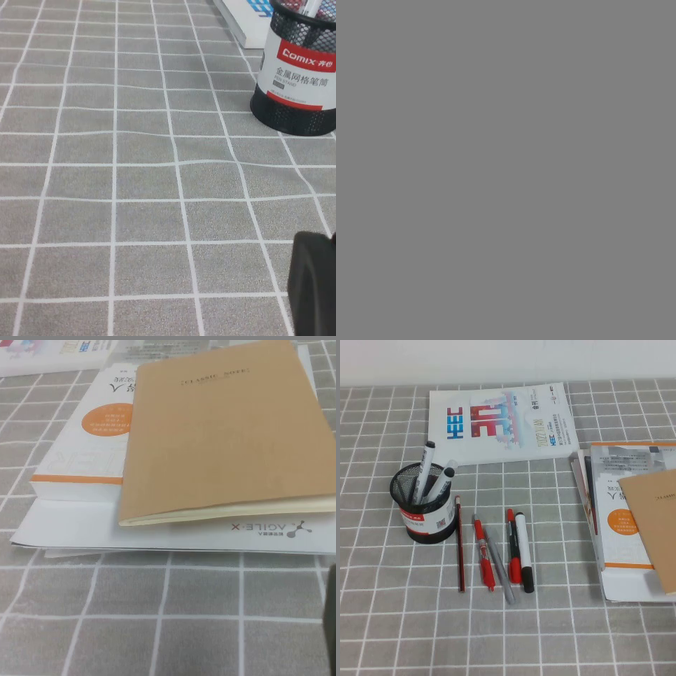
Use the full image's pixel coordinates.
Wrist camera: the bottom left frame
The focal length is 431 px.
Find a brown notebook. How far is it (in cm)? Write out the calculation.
Pixel: (229, 426)
Edge pixels: (129, 437), (327, 424)
Span in pixels = √((327 − 129)² + (437 − 424)²) = 198 px
True span ≈ 14.0 cm
Depth = focal length × true span ÷ span in pixels = 431 × 14.0 ÷ 198 = 30.5 cm
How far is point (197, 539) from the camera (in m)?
0.271
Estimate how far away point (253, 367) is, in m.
0.355
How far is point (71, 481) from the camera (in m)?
0.295
